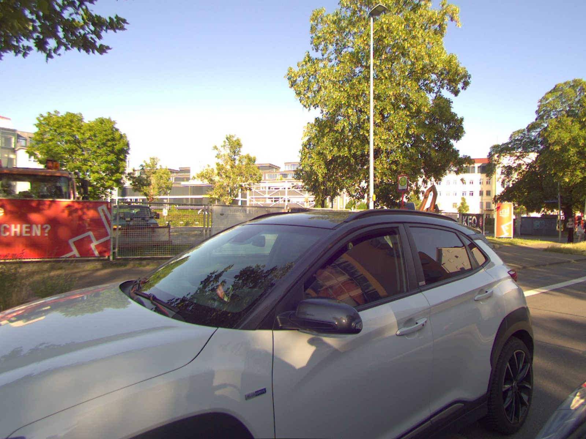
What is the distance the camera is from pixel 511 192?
3948cm

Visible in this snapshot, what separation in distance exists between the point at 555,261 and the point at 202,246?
1613cm

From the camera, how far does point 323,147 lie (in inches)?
643

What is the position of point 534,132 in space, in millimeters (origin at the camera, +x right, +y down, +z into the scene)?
(25391, -8811, 38479)

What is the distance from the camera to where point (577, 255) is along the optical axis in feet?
54.5

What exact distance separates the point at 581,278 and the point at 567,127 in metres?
14.9

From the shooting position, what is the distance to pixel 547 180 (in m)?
34.1

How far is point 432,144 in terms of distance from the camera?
59.4ft

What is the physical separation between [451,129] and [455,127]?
54cm

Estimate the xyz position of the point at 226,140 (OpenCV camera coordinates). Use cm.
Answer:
(-570, -658, 3127)

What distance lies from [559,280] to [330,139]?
32.0 feet

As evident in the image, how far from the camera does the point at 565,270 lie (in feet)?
39.7

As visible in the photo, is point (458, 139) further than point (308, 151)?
No

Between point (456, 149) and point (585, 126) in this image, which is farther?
point (585, 126)

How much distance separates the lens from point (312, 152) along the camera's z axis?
17.3 metres

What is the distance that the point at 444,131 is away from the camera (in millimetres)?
15946

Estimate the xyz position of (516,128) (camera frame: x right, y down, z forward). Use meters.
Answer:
(24.28, -9.51, 39.77)

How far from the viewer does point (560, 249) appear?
1887 centimetres

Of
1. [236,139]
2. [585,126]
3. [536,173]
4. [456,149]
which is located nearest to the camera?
[456,149]

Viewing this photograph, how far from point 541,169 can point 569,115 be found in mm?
24838

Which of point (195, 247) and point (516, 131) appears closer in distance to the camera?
point (195, 247)

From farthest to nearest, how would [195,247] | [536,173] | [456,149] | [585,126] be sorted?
[536,173] > [585,126] > [456,149] > [195,247]

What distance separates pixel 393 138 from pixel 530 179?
35162 mm
